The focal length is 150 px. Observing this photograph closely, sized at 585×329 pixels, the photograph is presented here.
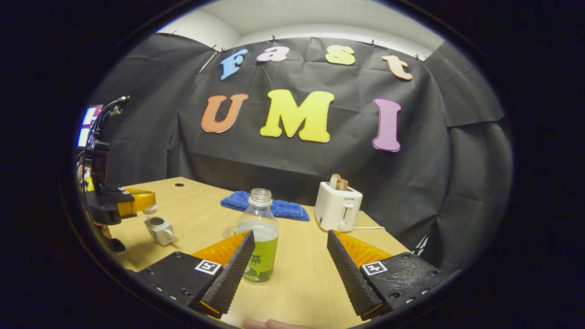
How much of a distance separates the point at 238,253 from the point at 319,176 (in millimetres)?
621

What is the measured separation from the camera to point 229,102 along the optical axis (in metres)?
0.808

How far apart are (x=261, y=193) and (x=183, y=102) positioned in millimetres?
1348

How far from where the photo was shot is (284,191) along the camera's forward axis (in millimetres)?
737

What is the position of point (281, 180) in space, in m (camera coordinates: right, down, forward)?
(-0.061, 0.072, 0.730)

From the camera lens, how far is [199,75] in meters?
0.886

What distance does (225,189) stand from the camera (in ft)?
2.564

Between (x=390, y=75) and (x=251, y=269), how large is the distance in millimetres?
1153

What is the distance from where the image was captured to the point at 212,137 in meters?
0.814

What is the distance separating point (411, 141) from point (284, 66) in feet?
2.986

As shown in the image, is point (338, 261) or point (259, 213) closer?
point (338, 261)

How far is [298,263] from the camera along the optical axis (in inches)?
10.65

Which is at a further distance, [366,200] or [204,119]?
[204,119]

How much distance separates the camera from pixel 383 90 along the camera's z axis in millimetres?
602

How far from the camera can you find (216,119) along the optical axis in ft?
2.686

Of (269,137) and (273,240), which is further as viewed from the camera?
(269,137)

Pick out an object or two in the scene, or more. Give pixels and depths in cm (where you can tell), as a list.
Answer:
- upright water bottle (257, 237)
- table (301, 278): 21.5 cm

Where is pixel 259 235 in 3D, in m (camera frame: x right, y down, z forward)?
(-0.042, 0.094, 0.161)
